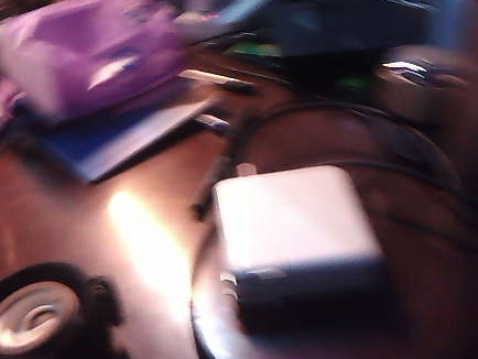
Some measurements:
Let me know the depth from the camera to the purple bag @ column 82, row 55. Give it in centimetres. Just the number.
41.3

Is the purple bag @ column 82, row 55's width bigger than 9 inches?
no

